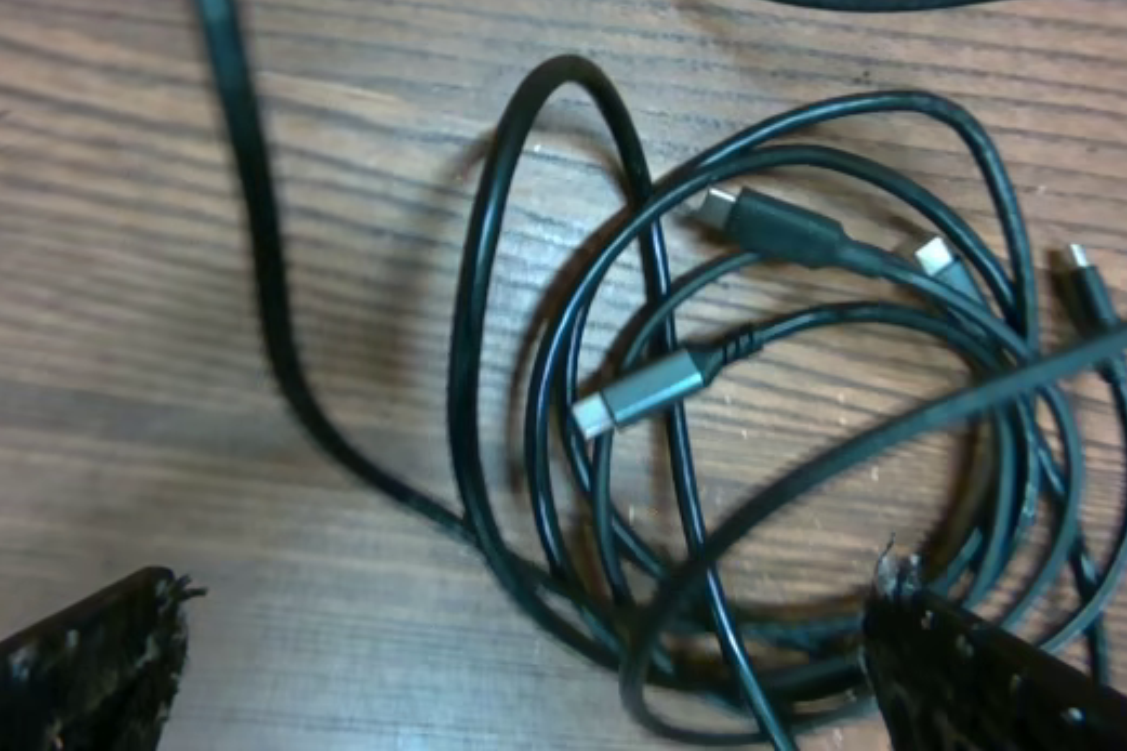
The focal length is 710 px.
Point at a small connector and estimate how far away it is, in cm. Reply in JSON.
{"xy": [658, 384], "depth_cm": 14.8}
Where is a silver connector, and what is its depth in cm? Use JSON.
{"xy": [717, 206], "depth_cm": 16.0}
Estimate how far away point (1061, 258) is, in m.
0.186
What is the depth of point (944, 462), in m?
0.181
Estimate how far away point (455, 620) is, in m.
0.160
